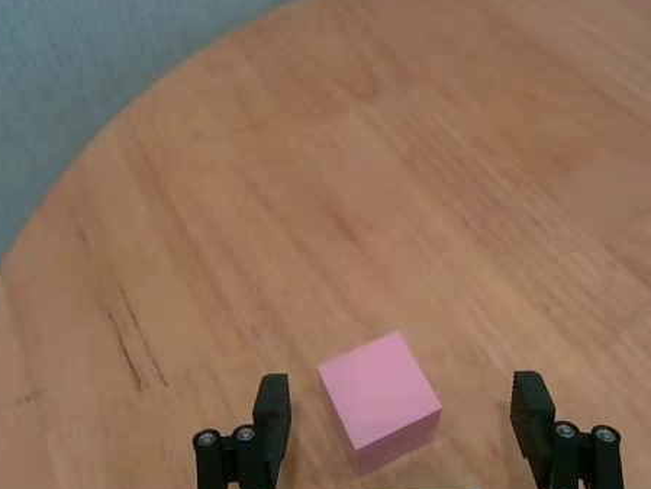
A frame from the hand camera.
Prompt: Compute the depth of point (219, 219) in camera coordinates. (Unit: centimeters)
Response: about 26.1 centimeters

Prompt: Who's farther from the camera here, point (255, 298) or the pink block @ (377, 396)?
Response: point (255, 298)

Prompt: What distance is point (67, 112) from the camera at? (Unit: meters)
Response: about 0.417 meters

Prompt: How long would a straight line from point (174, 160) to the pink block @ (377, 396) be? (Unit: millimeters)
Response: about 167 millimeters

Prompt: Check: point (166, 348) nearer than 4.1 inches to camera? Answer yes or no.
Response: no

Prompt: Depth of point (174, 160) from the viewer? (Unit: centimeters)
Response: about 28.5 centimeters

